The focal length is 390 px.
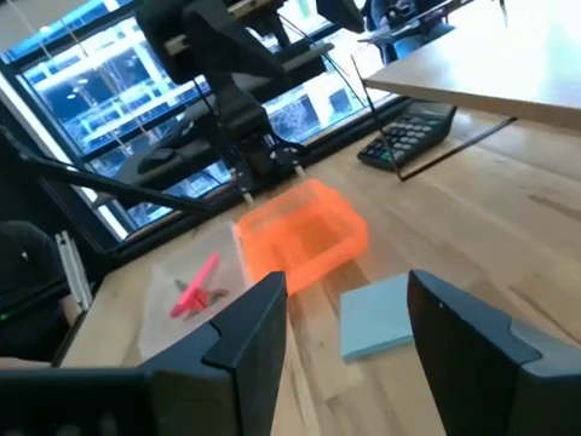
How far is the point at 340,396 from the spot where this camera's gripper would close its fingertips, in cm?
21.3

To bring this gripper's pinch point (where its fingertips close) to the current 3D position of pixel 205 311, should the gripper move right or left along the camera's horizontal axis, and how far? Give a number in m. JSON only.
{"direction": "left", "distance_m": 0.112}

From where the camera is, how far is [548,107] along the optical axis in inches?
7.87

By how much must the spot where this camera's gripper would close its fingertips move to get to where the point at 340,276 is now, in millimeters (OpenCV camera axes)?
(35, 43, 303)

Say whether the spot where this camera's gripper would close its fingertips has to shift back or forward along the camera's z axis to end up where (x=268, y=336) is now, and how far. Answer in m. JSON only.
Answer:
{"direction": "back", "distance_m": 0.030}

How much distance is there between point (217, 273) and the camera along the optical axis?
0.544 meters

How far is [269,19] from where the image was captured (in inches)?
12.30

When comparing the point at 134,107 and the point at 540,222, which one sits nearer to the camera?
the point at 540,222

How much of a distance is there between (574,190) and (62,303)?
2.765ft

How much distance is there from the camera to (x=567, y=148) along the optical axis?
16.40 inches

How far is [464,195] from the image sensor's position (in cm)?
43.3

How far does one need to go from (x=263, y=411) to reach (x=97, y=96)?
3963 millimetres

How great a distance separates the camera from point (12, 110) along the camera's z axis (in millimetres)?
3023

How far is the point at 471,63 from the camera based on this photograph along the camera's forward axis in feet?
1.054

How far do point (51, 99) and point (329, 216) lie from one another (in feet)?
12.047

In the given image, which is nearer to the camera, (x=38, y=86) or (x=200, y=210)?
(x=200, y=210)

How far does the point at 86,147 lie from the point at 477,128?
372.7cm

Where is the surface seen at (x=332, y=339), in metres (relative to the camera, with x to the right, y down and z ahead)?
(0.037, 0.106, 0.341)

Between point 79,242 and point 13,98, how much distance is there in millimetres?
3100

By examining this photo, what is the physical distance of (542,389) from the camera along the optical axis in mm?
52

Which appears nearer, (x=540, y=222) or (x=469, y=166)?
(x=540, y=222)

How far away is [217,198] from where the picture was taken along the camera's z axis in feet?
2.508

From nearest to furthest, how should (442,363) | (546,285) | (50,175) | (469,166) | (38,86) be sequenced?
(442,363), (546,285), (469,166), (50,175), (38,86)

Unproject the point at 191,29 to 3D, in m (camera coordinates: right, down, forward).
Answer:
(-0.076, -0.145, 0.310)

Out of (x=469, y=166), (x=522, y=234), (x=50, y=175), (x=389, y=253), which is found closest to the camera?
(x=522, y=234)

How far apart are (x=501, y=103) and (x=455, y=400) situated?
21.7 cm

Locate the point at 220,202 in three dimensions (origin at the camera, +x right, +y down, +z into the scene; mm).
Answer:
(-128, -28, 748)
